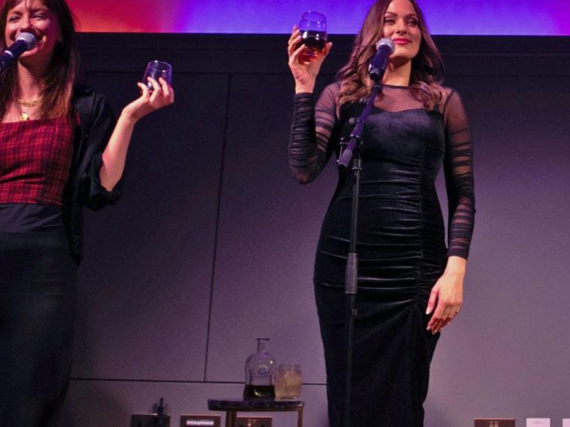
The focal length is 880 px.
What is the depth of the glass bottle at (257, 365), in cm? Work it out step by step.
Edges: (259, 337), (258, 400)
Real span across the view ~ 27.3 cm
Span in the image = sqrt((259 - 258)**2 + (400 - 337)**2) = 63 px
Depth = focal length * real span / span in the image = 880 * 27.3 / 63 = 381.3 cm
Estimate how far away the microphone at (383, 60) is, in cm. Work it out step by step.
Edges: (388, 38), (373, 81)
Real span across the view ~ 12.8 cm
Span in the image = sqrt((388 - 373)**2 + (81 - 38)**2) = 46 px
Depth = focal length * real span / span in the image = 880 * 12.8 / 46 = 244.9 cm
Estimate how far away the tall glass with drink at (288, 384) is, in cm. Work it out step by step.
Edges: (288, 363), (288, 400)
Real span across the view ~ 15.9 cm
Span in the image = 400 - 363 = 37 px
Depth = focal length * real span / span in the image = 880 * 15.9 / 37 = 378.2 cm
